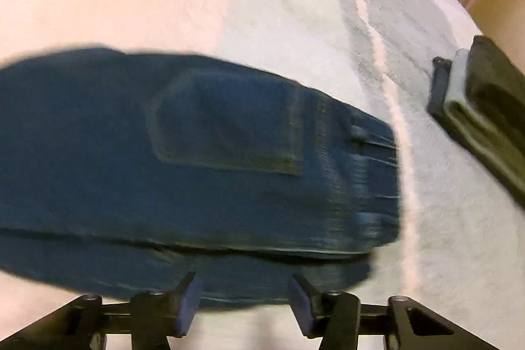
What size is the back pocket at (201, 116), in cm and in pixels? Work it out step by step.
Physical size ≈ 14.5 cm
Endpoints: (145, 112), (302, 125)
Apparent size = √((302 − 145)² + (125 − 112)²) = 158 px
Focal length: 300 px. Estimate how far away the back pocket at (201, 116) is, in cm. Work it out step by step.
Depth = focal length × physical size / apparent size = 300 × 14.5 / 158 = 27.5 cm
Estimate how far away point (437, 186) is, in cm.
32.1
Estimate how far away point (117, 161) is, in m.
0.239
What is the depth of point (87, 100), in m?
0.253
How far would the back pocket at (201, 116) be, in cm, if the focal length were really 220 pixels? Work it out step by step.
Depth = focal length × physical size / apparent size = 220 × 14.5 / 158 = 20.2 cm
